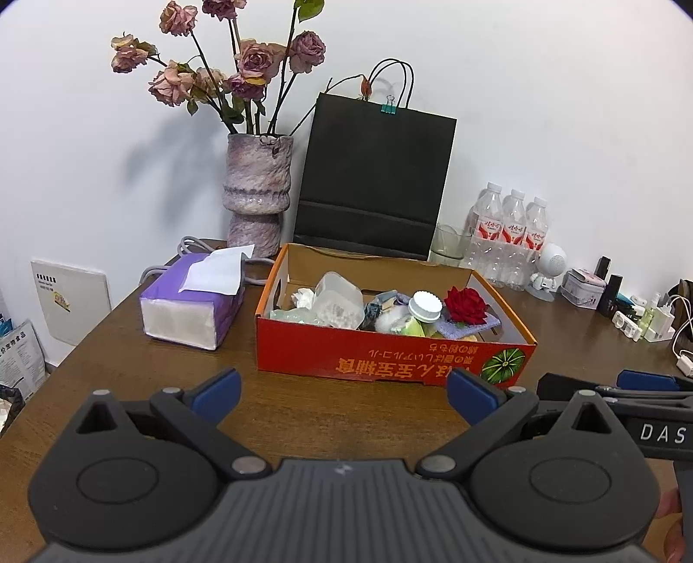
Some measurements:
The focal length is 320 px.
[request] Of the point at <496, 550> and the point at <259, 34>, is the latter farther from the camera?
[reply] Yep.
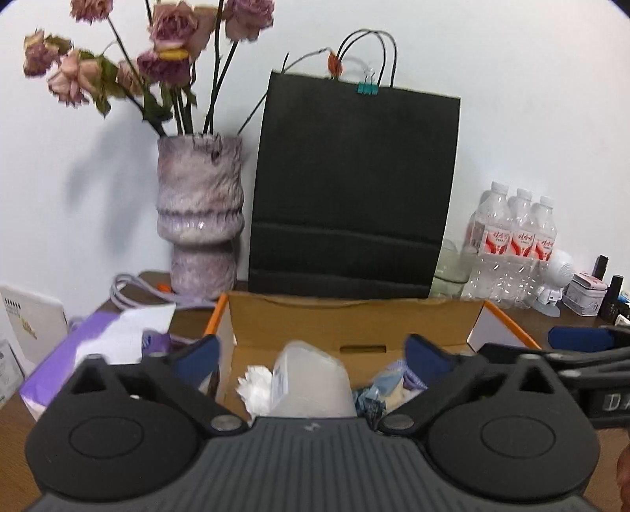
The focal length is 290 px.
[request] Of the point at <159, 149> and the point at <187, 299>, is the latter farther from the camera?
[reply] Yep.
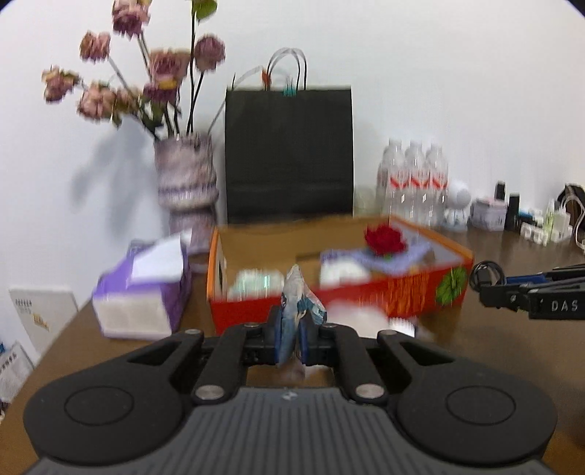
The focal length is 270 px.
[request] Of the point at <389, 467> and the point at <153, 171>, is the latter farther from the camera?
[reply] Yep.
